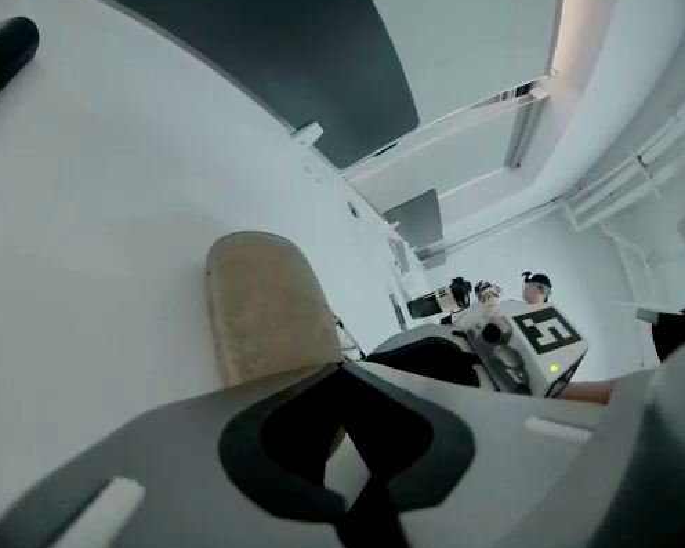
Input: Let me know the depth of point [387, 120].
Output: 38.6 centimetres.
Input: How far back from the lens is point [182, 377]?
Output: 9.7 centimetres.
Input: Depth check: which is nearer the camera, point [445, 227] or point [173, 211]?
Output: Point [173, 211].
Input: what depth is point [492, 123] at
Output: 72.8 centimetres.
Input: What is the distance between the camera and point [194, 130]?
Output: 15.7 centimetres.
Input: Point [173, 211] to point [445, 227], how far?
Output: 154.3 centimetres.
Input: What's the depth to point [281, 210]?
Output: 25.1 centimetres.
